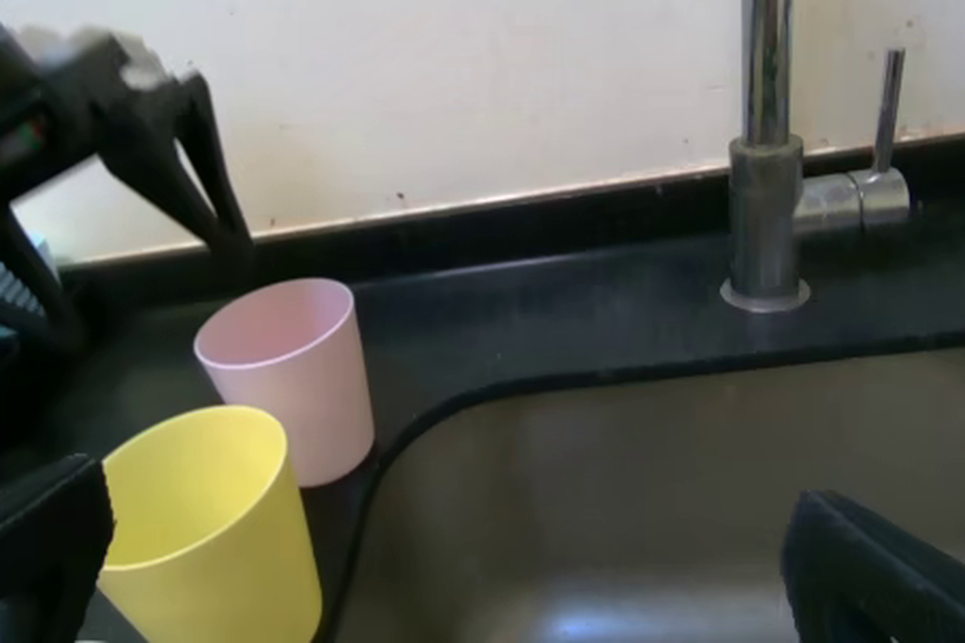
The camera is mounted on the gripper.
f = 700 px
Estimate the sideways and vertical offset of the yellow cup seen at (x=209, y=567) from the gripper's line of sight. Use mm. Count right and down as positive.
(-76, 110)
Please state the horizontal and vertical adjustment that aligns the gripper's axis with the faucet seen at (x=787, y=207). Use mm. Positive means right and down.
(180, 75)
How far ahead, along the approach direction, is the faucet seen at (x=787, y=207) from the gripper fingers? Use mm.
283
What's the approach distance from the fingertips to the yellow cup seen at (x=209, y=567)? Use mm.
76
